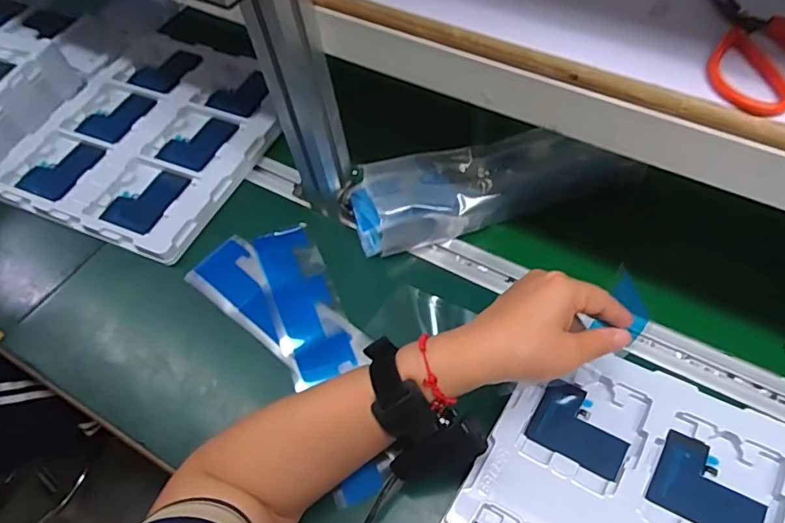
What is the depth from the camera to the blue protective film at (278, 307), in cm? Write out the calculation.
Edge pixels: (232, 236), (318, 384)
Real size across the view ≈ 17.1 cm
Size in pixels = √((318 − 232)² + (384 − 236)²) = 171 px
Focal length ≈ 510 px
Distance = focal length × real size ÷ size in pixels = 510 × 17.1 ÷ 171 = 51.0 cm
